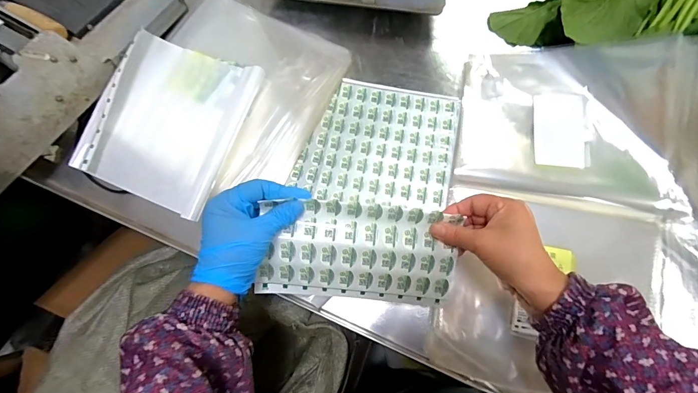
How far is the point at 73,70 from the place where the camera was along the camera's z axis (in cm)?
48.3

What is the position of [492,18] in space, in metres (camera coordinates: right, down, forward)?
(0.216, -0.266, 0.538)

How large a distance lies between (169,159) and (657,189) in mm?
614

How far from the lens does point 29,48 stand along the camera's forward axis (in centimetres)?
42.8

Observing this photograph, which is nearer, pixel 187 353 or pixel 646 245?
pixel 187 353

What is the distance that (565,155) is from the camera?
0.452 meters

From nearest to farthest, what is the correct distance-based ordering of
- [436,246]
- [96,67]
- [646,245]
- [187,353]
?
[187,353], [436,246], [646,245], [96,67]

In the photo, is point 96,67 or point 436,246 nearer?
point 436,246

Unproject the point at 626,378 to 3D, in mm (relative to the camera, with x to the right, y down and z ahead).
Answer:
(217, 141, 265)

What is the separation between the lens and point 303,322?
1.614ft

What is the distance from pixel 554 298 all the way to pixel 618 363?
64 mm

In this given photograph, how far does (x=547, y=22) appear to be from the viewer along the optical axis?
0.526 m

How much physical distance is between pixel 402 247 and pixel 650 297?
32.2 centimetres

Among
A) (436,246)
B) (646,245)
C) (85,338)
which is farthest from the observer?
(85,338)

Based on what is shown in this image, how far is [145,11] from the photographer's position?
1.787ft

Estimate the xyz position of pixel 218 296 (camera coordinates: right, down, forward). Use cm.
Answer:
(-11.2, 8.6, 31.6)

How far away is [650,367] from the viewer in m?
0.261

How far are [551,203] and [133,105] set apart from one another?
0.564m

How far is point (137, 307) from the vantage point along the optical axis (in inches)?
21.78

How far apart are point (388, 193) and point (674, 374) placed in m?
0.316

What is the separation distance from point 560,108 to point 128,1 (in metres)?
0.627

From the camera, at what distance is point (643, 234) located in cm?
41.9

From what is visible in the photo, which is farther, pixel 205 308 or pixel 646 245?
pixel 646 245
